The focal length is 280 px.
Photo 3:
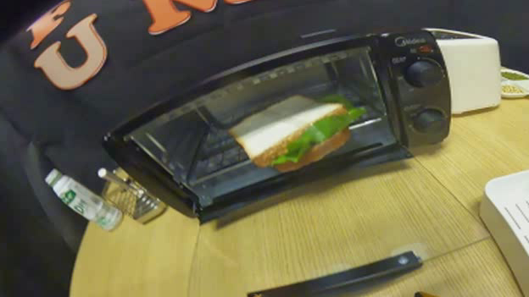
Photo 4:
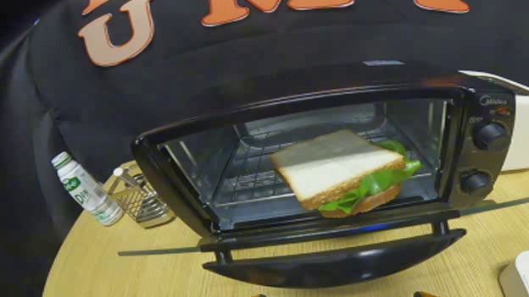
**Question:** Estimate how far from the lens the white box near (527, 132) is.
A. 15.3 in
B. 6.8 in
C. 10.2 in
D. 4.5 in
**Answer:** C

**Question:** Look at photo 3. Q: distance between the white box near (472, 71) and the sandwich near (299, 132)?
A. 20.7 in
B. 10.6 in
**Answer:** B

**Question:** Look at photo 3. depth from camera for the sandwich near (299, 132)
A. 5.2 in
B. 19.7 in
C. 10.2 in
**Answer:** C

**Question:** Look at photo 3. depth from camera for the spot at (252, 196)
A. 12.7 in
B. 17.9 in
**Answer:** A

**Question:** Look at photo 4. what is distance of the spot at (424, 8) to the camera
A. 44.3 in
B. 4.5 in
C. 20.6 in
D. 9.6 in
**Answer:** C

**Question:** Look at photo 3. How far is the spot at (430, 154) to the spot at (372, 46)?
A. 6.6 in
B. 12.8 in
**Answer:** A

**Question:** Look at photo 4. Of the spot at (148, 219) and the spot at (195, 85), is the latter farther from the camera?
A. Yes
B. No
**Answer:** A

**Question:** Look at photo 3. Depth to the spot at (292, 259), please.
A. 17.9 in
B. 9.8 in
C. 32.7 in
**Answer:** B

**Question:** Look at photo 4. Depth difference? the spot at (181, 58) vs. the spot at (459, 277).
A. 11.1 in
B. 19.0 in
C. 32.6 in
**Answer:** B

